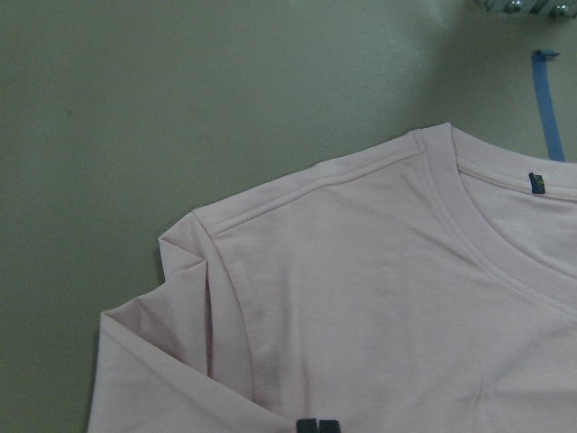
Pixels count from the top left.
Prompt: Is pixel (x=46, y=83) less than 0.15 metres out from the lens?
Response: No

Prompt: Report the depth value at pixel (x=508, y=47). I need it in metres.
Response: 0.269 metres

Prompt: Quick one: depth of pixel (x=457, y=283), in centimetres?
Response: 21.8 centimetres

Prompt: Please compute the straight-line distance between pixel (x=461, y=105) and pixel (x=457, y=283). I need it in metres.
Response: 0.109 metres

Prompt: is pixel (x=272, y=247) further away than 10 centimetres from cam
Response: Yes

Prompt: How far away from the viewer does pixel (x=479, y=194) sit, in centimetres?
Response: 23.5 centimetres

